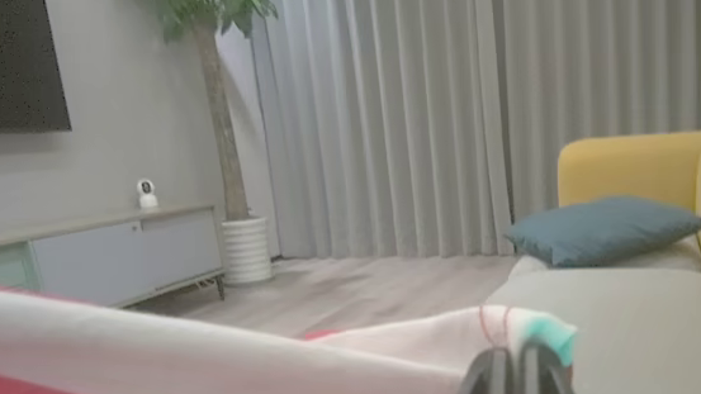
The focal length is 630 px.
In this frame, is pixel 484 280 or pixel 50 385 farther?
pixel 484 280

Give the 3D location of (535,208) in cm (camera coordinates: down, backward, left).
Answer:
(4.8, -377.2, -111.6)

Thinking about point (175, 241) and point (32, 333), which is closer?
point (32, 333)

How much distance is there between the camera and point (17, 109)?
289.9 centimetres

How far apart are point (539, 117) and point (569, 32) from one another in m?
0.497

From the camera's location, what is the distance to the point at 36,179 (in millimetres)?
3039

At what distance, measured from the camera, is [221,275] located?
3615 mm

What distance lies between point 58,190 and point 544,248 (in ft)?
7.460

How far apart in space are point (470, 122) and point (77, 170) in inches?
81.22

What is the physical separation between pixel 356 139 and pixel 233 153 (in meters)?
0.777

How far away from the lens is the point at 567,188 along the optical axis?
288.9 centimetres

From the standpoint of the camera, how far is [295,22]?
14.233ft

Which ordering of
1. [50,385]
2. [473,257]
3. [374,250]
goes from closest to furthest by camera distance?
[50,385] → [473,257] → [374,250]

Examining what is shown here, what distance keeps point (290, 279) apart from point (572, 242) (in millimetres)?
2411

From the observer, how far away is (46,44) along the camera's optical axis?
3047mm

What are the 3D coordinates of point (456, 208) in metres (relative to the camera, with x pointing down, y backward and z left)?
(0.061, -3.984, -0.660)

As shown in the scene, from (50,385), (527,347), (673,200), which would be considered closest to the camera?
(527,347)

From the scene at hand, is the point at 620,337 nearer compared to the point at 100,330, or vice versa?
the point at 100,330

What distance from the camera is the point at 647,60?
135.27 inches

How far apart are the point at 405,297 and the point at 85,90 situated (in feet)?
5.604

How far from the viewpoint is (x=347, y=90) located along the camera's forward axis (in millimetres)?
4234

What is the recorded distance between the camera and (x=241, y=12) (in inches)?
146.20

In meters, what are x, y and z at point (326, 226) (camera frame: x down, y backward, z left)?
(0.201, -4.404, 0.155)
